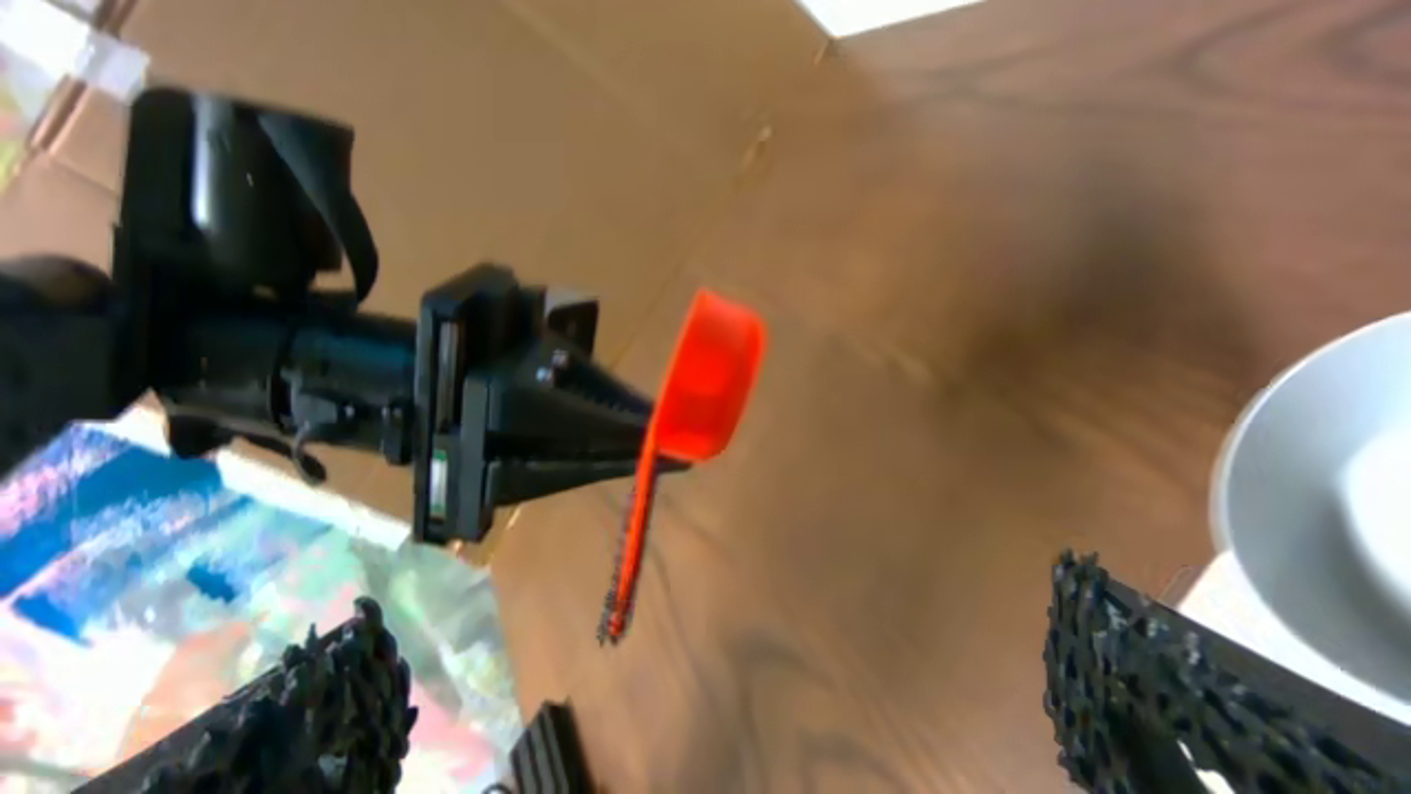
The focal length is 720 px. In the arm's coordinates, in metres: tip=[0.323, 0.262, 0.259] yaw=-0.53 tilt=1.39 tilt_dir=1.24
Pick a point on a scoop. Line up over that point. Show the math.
Scoop: at (711, 378)
Spot straight below the gripper: below the picture
Offset right in the picture: about -0.048 m
Offset up in the picture: about 0.145 m
Picture right, in the arm's axes = (cos(yaw), sin(yaw)) = (cos(-0.53), sin(-0.53)) = (0.863, -0.506)
Picture up, in the arm's axes = (-sin(yaw), cos(yaw)) = (0.506, 0.863)
Move = offset right * picture right + offset up * picture up = -0.048 * (0.863, -0.506) + 0.145 * (0.506, 0.863) = (0.032, 0.149) m
New position = tip + move = (0.323, 0.262) + (0.032, 0.149) = (0.355, 0.411) m
Length of the move = sqrt(0.032^2 + 0.149^2) = 0.152 m
Lined up before moving (within 0.02 m)? 0.152 >= 0.02, so no
